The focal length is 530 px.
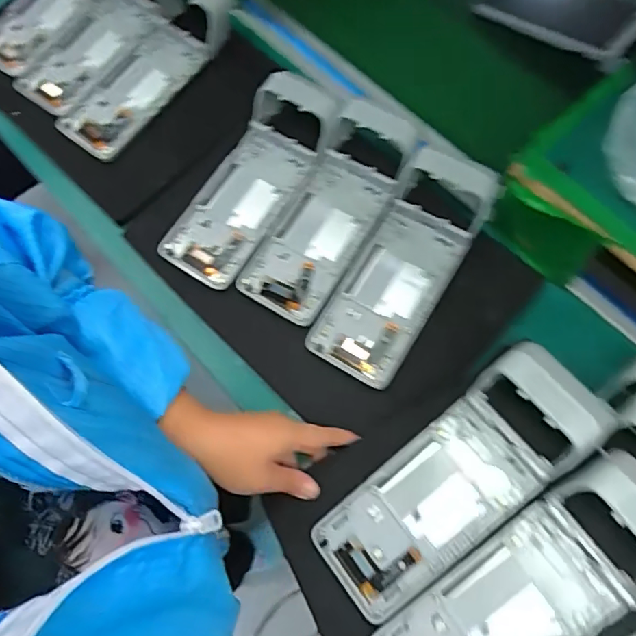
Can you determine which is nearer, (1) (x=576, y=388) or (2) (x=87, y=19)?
(1) (x=576, y=388)

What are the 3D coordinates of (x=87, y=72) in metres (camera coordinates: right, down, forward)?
(-0.258, -0.276, 0.598)

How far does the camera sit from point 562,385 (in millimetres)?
363

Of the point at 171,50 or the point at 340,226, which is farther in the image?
the point at 171,50

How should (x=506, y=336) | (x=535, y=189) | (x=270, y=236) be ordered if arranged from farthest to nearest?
(x=270, y=236)
(x=506, y=336)
(x=535, y=189)

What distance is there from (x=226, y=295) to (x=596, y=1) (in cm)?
49.1

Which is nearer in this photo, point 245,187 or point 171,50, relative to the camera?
point 245,187

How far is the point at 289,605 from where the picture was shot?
41.17 inches

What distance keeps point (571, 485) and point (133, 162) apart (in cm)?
50.0

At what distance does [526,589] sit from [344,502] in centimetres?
13.9

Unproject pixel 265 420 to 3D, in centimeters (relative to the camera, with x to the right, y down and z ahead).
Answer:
(-4.0, 7.8, 40.7)

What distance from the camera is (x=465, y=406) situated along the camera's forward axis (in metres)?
0.410

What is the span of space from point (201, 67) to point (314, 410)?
0.388 meters

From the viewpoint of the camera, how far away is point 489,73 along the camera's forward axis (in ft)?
2.005

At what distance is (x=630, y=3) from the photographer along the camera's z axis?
54.0cm

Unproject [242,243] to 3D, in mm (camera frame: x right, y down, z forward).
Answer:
(-72, -71, 506)

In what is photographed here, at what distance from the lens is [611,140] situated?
371 millimetres

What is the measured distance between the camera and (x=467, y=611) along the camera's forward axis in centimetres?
37.1

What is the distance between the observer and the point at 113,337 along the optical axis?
0.385 meters

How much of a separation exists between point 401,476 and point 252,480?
11.4cm

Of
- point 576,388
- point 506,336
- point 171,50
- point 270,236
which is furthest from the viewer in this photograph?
point 171,50

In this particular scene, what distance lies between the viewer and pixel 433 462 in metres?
0.406

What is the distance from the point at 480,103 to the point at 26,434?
64.2 cm
